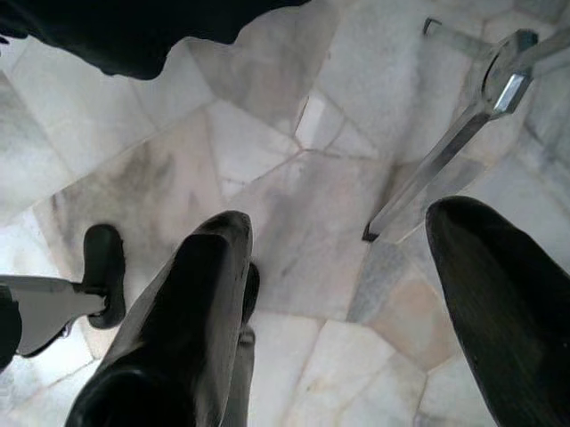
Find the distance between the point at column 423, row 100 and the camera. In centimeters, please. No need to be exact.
67 cm
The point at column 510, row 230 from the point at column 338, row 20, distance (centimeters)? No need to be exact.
68 cm
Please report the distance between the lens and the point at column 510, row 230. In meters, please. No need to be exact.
0.08 m
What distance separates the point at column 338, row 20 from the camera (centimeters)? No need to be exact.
65 cm
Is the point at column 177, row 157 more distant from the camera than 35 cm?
Yep
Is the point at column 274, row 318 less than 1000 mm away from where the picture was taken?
Yep
